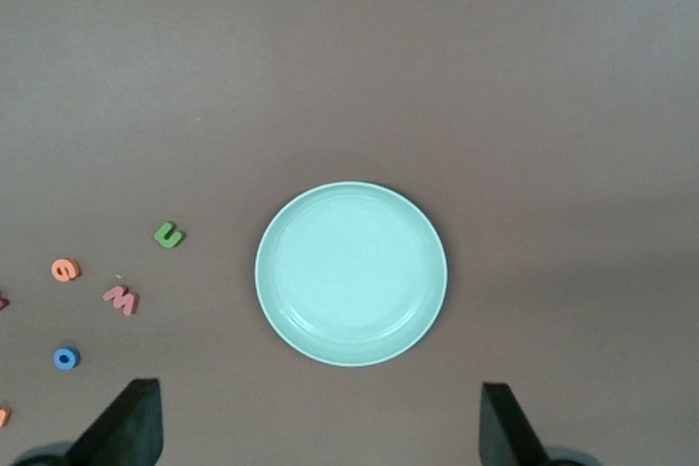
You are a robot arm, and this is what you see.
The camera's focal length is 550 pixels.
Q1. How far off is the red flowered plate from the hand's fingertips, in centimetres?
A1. red flowered plate not found

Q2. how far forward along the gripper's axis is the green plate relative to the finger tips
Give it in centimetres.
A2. 41.2

